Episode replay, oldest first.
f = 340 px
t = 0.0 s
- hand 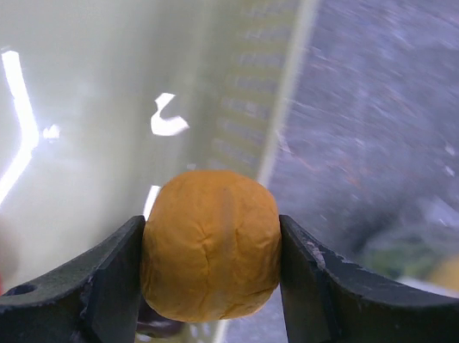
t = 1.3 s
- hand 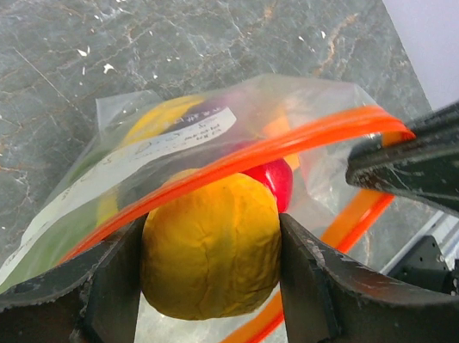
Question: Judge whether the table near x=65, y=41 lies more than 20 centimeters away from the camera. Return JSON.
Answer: {"value": true}

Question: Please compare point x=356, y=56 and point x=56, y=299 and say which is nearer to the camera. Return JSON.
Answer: {"value": "point x=56, y=299"}

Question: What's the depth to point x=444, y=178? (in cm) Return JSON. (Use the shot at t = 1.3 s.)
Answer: {"value_cm": 12}

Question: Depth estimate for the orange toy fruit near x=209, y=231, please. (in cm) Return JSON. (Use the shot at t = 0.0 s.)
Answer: {"value_cm": 11}

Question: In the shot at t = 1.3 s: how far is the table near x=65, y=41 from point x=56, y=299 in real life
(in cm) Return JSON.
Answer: {"value_cm": 30}

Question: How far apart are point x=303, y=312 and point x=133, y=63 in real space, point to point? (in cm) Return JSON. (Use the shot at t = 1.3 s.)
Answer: {"value_cm": 30}

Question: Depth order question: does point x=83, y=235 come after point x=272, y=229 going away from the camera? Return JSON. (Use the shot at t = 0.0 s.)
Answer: {"value": true}

